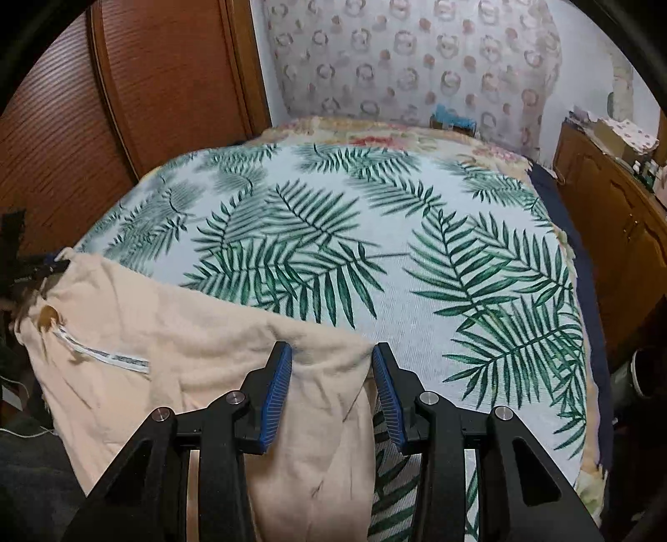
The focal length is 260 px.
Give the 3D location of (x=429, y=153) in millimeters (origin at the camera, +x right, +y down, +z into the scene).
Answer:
(396, -545, 931)

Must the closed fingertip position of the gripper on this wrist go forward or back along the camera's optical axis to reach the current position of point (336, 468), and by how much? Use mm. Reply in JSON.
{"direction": "back", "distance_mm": 38}

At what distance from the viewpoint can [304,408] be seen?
4.30 inches

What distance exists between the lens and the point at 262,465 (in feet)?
0.30

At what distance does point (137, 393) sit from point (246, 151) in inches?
15.15

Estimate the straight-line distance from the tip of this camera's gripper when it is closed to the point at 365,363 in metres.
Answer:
0.02

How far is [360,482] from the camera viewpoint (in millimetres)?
88

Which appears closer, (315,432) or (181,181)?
(315,432)

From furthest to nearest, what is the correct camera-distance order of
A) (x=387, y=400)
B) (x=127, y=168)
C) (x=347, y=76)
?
(x=347, y=76) > (x=127, y=168) > (x=387, y=400)

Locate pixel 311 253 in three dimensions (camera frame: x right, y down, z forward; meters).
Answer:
(-0.018, -0.023, 0.195)

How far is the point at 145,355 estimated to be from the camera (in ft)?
0.43

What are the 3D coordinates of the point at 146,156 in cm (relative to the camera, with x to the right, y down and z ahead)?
(-71.2, -48.5, 69.5)

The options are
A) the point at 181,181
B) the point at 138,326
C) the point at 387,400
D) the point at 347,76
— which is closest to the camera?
the point at 387,400

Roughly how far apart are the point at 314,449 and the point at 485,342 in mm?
110

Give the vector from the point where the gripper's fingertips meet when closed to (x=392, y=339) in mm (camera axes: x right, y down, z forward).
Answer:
(32, -5, 13)

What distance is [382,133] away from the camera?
3.625 feet

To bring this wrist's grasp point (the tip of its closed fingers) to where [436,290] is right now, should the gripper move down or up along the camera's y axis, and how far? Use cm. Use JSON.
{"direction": "up", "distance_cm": 3.2}

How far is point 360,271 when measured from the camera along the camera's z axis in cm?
17.8

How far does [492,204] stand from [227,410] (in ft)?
0.91

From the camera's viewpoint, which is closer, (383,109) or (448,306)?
(448,306)

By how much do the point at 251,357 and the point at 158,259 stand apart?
17.5 cm

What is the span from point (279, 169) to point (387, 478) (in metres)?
0.33

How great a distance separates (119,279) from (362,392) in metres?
0.22

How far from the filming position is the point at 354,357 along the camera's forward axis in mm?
122

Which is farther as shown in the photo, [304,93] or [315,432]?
[304,93]

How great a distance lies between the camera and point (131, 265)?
21.8 cm

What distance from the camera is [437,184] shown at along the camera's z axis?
0.813 feet
